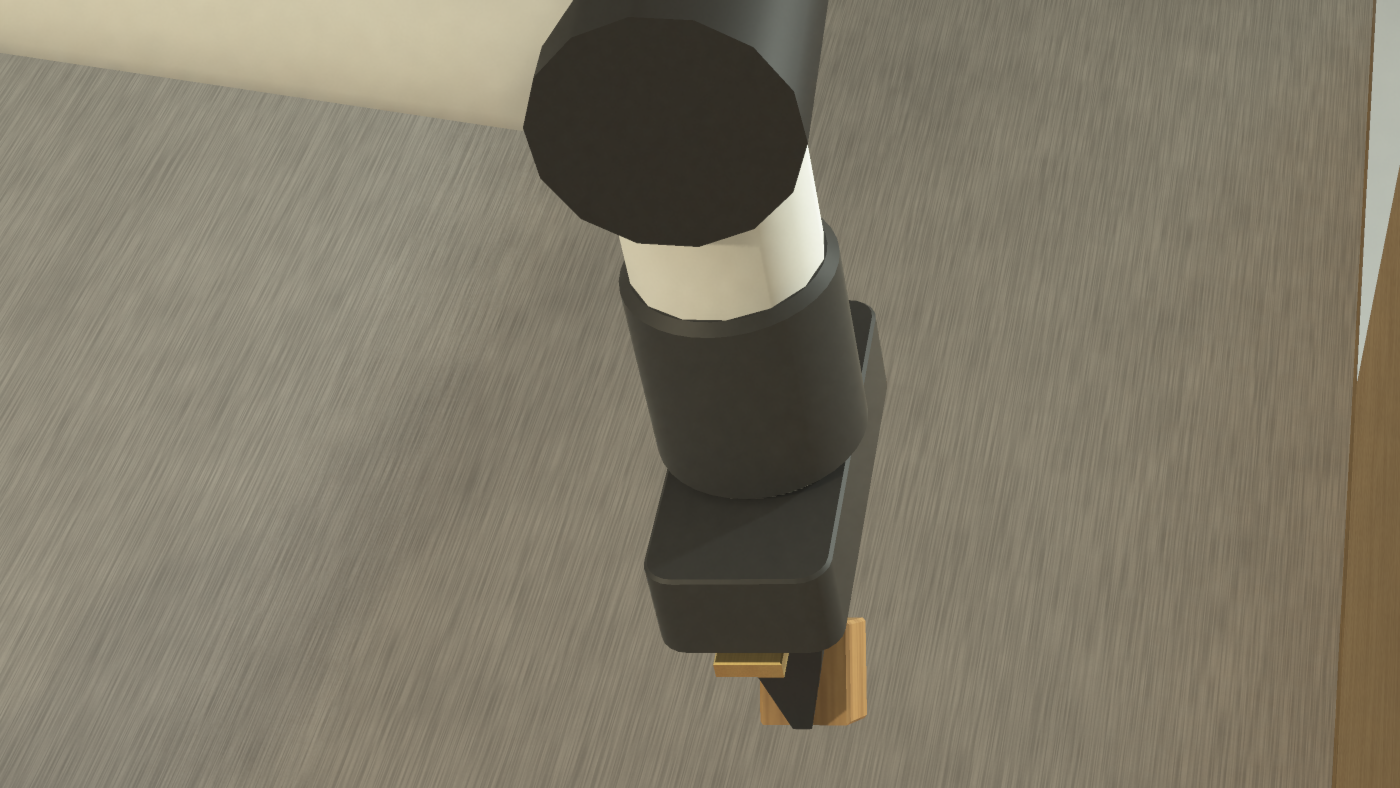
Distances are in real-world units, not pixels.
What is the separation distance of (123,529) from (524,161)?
317 millimetres

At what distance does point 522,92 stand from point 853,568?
0.592 feet

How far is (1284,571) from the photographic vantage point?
123.8cm

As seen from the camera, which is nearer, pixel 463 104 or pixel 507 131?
pixel 463 104

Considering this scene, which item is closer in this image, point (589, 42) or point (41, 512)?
point (589, 42)

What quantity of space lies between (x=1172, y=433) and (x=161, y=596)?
46.2 cm

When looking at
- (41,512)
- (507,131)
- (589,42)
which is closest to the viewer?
(589,42)

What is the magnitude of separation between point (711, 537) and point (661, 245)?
0.302ft

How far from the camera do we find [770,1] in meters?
0.709

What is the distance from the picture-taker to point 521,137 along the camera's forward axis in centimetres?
147.8

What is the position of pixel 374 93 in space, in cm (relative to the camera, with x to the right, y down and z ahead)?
(-8.4, -7.7, 72.9)

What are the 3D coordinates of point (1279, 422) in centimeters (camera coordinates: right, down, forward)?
(26.8, 1.3, 131.0)

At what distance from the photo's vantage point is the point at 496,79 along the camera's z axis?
0.719 m

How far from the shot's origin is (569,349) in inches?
53.22

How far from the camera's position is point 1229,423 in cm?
131.0

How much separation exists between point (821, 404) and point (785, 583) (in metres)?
0.051

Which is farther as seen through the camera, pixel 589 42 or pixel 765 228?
pixel 765 228

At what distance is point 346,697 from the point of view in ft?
3.892

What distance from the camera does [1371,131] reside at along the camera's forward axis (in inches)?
103.96

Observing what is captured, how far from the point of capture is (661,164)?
71.7 centimetres

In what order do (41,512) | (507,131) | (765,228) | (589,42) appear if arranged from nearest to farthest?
(589,42) → (765,228) → (41,512) → (507,131)

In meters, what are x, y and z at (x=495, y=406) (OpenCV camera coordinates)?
(-0.095, 0.006, 1.322)

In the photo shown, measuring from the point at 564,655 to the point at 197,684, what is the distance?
154mm
